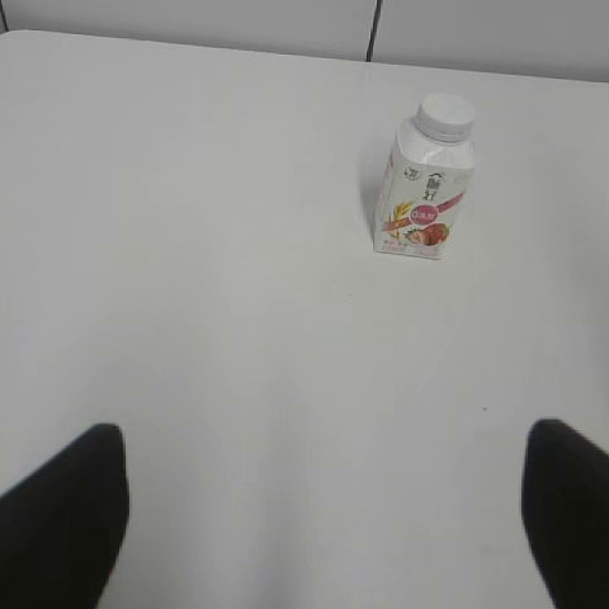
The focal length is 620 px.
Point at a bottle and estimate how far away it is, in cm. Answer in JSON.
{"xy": [423, 190], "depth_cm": 44.4}
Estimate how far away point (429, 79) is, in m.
0.68
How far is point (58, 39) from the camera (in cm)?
67.0
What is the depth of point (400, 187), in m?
0.45
